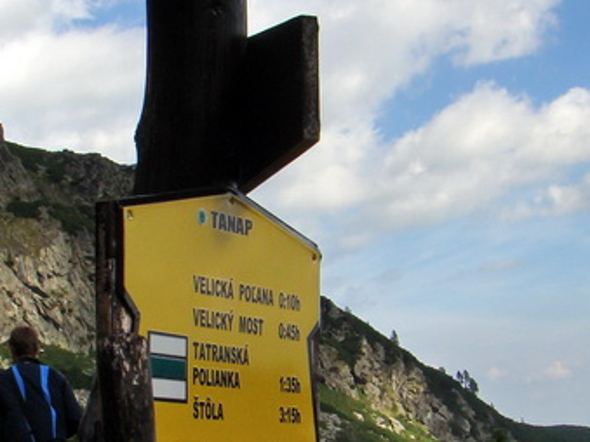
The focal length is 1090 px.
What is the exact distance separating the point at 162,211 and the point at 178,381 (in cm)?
37

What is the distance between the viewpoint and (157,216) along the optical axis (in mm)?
2344

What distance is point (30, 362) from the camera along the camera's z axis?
20.8ft

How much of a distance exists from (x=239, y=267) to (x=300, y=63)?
49 centimetres

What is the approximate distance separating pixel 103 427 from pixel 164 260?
1.25ft

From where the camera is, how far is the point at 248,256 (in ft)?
8.34

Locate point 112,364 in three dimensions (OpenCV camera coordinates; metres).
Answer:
(-0.38, 0.30, 2.23)

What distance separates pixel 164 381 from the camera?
2308 mm

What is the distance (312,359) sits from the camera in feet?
8.85

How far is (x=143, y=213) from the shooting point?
231 cm

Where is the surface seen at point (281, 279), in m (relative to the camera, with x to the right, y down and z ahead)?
(-0.03, 0.14, 2.63)

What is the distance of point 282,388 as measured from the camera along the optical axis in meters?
2.57

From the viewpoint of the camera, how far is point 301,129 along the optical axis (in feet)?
8.34

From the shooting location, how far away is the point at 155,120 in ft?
8.57

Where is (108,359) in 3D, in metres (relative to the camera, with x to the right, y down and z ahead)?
(-0.39, 0.29, 2.24)
